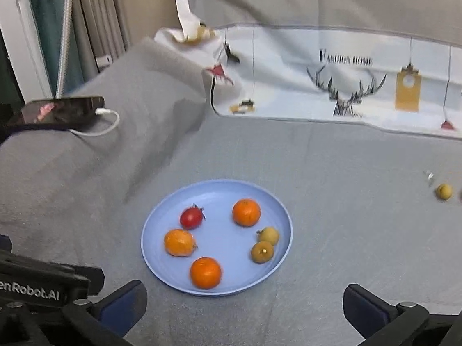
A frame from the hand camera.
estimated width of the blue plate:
19.7 cm.
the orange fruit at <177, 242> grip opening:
4.0 cm.
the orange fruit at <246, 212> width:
3.8 cm.
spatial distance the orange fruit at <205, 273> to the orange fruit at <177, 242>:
6.1 cm.
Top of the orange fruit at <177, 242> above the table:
3.7 cm.
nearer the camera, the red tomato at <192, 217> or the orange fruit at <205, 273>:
The orange fruit.
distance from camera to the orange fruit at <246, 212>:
41.3 cm.
